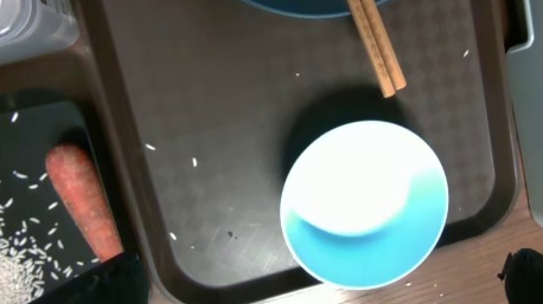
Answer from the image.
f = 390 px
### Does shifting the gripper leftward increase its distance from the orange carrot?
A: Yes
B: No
B

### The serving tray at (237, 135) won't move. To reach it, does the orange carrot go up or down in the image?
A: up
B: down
A

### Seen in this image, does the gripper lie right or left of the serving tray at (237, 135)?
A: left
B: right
B

